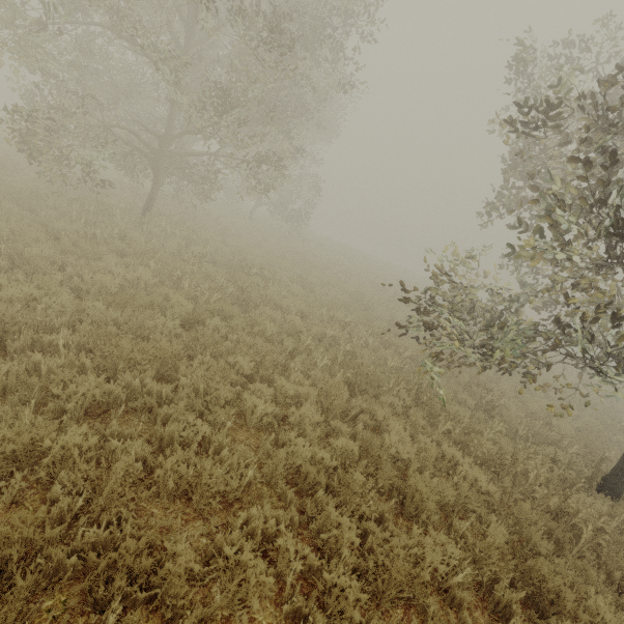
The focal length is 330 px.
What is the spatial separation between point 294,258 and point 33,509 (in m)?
17.0

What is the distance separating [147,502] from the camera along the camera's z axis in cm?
376

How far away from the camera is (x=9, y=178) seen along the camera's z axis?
36.6 ft

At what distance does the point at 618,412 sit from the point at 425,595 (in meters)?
17.3

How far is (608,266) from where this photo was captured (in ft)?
14.6

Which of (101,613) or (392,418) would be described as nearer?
(101,613)

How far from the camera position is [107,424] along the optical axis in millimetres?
4468

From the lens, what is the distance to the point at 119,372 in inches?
197

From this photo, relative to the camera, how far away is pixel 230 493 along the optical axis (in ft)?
13.1

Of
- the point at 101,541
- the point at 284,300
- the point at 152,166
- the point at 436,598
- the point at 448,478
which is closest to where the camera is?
the point at 101,541

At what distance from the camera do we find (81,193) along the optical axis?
13.8 m

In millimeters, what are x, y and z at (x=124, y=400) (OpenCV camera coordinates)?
(-2789, 1318, 4967)

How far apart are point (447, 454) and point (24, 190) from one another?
1427 cm

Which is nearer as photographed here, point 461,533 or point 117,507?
point 117,507

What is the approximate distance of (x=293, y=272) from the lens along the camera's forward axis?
16.2 metres

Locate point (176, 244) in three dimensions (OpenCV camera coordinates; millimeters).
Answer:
(-4696, -2360, 11521)

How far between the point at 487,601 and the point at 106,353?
6.23 metres

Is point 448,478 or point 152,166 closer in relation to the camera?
point 448,478

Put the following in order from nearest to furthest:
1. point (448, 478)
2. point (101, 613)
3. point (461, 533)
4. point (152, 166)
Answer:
1. point (101, 613)
2. point (461, 533)
3. point (448, 478)
4. point (152, 166)

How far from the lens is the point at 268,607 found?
10.8ft

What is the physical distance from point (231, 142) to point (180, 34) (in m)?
8.34

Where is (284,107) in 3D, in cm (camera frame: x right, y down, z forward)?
(-123, -918, 1481)

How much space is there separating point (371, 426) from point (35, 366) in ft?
18.5
